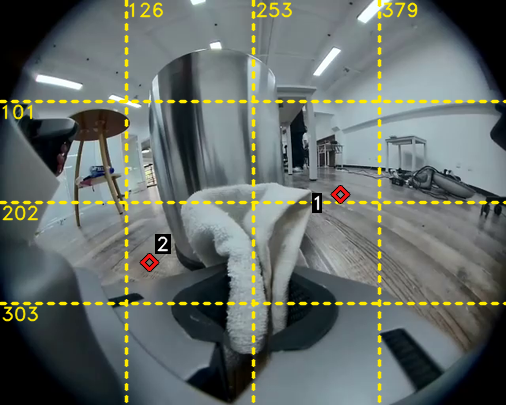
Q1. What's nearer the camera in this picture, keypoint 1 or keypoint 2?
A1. In the depth comparison of keypoint 1 and keypoint 2, the closer one is keypoint 2.

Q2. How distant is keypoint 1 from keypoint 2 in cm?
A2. Taking depth into account, keypoint 2 and keypoint 1 are 67.7 centimeters apart.

